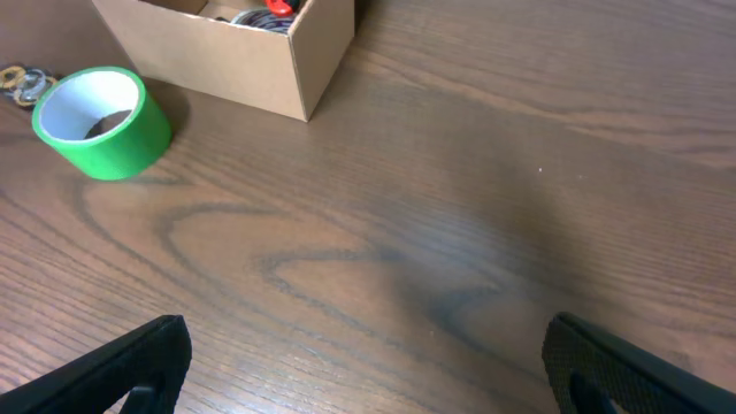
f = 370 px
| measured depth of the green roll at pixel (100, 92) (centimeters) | 33.9 |
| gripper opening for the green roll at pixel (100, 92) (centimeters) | 9.8 |
